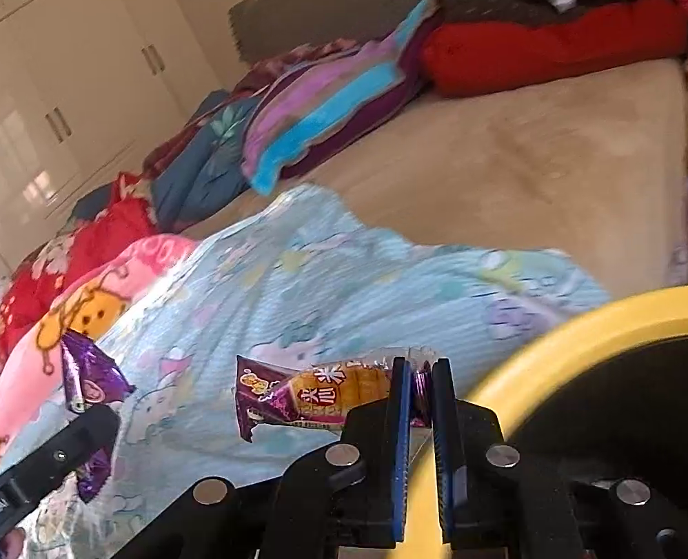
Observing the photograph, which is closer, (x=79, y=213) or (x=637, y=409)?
(x=637, y=409)

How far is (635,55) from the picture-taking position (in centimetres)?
51.2

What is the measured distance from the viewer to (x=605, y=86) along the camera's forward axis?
50.2cm

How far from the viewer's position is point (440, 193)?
1.529 feet

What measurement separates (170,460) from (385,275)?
252mm

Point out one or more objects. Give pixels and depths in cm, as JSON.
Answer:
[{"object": "purple-and-orange sweet wrapper", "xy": [314, 394], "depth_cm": 13.9}]

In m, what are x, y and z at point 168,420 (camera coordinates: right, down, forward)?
(-0.180, 0.138, 0.382)

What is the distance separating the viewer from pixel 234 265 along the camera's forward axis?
0.560 m

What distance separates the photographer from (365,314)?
13.12 inches

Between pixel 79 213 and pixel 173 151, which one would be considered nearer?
pixel 173 151

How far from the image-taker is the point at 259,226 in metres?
0.648

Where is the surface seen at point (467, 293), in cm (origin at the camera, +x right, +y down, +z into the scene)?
(9.0, 1.1, 30.1)

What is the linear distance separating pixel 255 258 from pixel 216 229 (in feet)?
1.062

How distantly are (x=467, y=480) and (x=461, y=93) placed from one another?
77.2cm

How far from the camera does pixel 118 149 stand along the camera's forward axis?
2.484 metres

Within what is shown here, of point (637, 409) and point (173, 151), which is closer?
point (637, 409)

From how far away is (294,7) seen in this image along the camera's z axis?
1.688 metres

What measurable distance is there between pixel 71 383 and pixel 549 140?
0.520 meters
